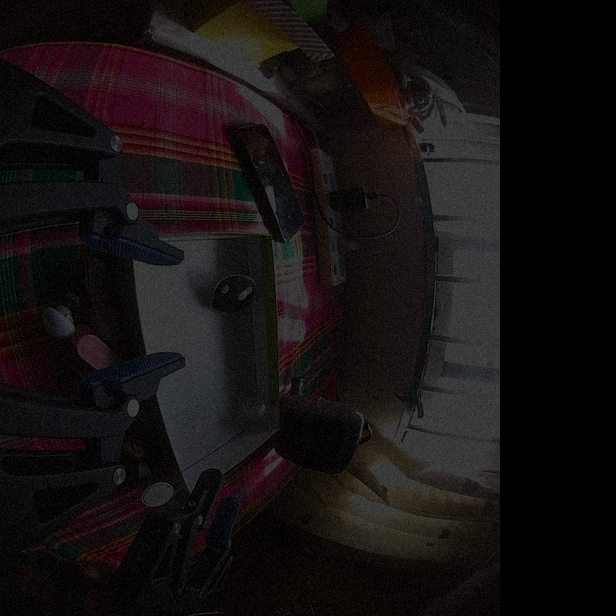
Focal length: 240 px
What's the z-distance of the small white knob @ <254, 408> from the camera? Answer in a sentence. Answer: I'd estimate 259 millimeters.
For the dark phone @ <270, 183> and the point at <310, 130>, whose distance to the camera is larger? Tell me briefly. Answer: the point at <310, 130>
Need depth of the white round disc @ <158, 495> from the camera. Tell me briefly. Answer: About 159 millimeters.
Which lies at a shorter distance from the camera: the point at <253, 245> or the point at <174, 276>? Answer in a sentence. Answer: The point at <174, 276> is closest.
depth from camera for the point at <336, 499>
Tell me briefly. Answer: 545 millimeters.
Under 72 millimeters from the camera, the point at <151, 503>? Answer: no
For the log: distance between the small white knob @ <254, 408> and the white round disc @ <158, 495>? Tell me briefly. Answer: Around 147 millimeters, point to point.
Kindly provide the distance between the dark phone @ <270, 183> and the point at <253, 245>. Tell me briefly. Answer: 92 millimeters or so.
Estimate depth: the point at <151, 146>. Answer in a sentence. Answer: The camera is 161 millimeters from the point at <151, 146>.
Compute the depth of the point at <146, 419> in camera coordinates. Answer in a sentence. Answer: The depth is 172 millimeters.
